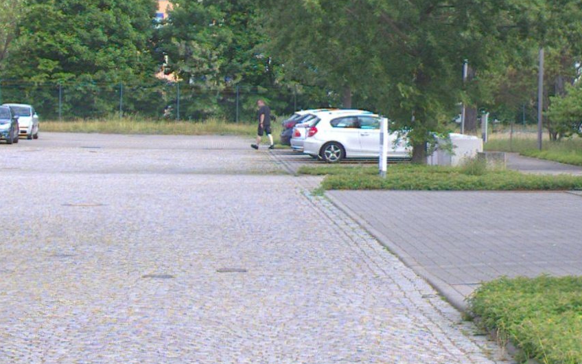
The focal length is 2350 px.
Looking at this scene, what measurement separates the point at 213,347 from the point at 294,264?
26.3 ft

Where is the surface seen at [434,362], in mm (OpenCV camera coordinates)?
(936, 1168, 15404)

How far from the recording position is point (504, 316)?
1783 centimetres

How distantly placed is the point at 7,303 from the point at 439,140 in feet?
123

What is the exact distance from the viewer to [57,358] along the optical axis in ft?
49.5

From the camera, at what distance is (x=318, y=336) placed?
55.4 ft

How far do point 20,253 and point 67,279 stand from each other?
3.68 meters

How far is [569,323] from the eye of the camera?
1615 centimetres

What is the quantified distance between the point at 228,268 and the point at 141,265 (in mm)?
868

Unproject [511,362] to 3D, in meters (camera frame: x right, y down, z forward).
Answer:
(1.48, 1.20, 15.78)

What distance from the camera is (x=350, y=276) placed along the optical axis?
22.6m

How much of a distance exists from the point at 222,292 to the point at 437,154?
35.8 m

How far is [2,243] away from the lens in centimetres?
2633

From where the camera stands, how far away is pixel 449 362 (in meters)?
15.5

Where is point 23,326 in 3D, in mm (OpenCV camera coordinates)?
(-1922, 1031, 16910)

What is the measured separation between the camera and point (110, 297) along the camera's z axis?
19.8m

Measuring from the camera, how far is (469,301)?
66.9ft

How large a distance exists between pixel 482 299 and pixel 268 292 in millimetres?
1843
